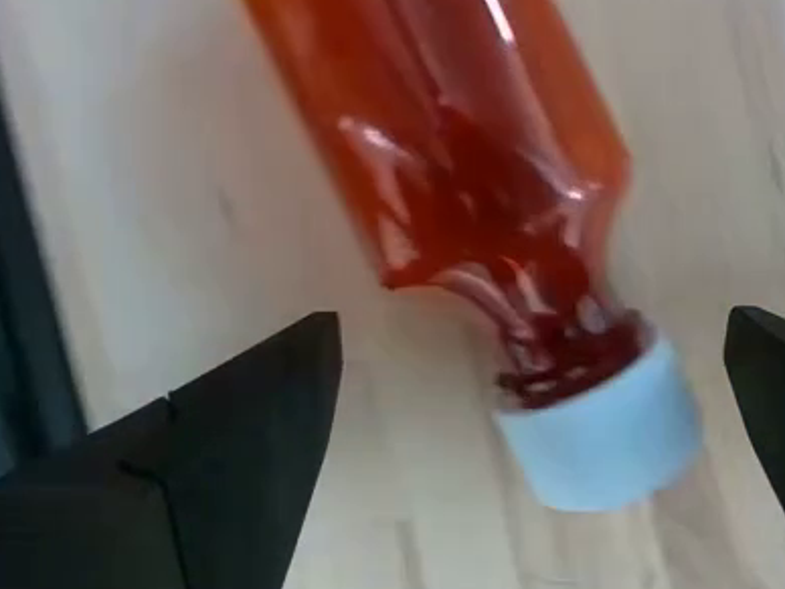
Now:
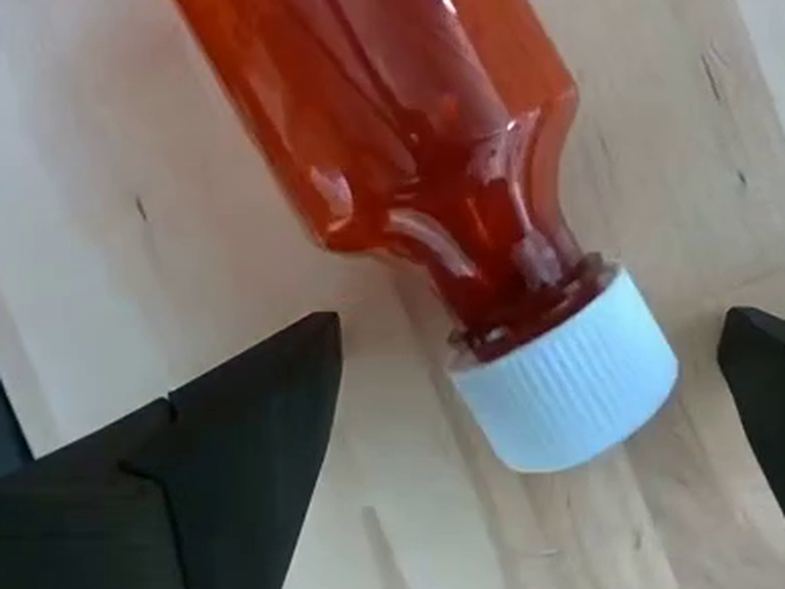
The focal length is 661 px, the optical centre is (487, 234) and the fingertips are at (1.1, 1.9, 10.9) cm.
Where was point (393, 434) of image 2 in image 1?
[436, 454]
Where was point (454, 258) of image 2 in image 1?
[505, 308]
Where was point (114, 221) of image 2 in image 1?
[194, 220]
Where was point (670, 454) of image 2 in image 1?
[690, 505]
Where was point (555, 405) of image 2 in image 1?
[590, 455]
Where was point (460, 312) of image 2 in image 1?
[509, 358]
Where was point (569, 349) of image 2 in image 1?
[607, 407]
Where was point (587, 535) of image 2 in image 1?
[604, 569]
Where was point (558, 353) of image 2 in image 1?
[597, 410]
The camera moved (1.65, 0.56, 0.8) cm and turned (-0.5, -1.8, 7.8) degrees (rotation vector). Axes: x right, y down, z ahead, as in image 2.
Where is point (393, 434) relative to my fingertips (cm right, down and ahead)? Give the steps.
Match in image 1: (436, 454)
Lens distortion: small
With the camera's turn undone = (436, 454) rotated by (0.5, 1.8, -7.8) degrees = (487, 451)
Parallax in x = 487 - 393 = 94 px
Pixels from centre = 487 - 487 = 0 px
Depth = (focal length * move right - pixels from centre * move ahead) / parallax = (661 * 1.65 - 0 * 0.8) / 94 = (1090.65 - 0) / 94 = 1090.65 / 94 = 11.6 cm
Right of the camera = (x - centre x) * depth / focal length = (393 - 487) * 11.6 / 661 = -1.6 cm
Down from the camera = (y - centre y) * depth / focal length = (434 - 234) * 11.6 / 661 = 3.5 cm
Offset = (right, down, depth) - fingertips = (-1.6, 3.5, 11.6) - (1.1, 1.9, 10.9) = (-2.7, 1.6, 0.7) cm
Between the fingers? no
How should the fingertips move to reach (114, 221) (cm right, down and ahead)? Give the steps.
Match in image 1: (194, 220)
Lens distortion: small
With the camera's turn undone = (194, 220) rotated by (0.5, 1.8, -7.8) degrees = (219, 252)
Parallax in x = 219 - 114 = 105 px
Pixels from centre = 219 - 487 = -268 px
Depth = (focal length * move right - pixels from centre * move ahead) / parallax = (661 * 1.65 - (-268) * 0.8) / 105 = (1090.65 - (-214.4)) / 105 = 1305.05 / 105 = 12.4 cm
Right of the camera = (x - centre x) * depth / focal length = (114 - 487) * 12.4 / 661 = -7.0 cm
Down from the camera = (y - centre y) * depth / focal length = (221 - 234) * 12.4 / 661 = -0.2 cm
Offset = (right, down, depth) - fingertips = (-7.0, -0.2, 12.4) - (1.1, 1.9, 10.9) = (-8.1, -2.1, 1.5) cm
Between the fingers? no
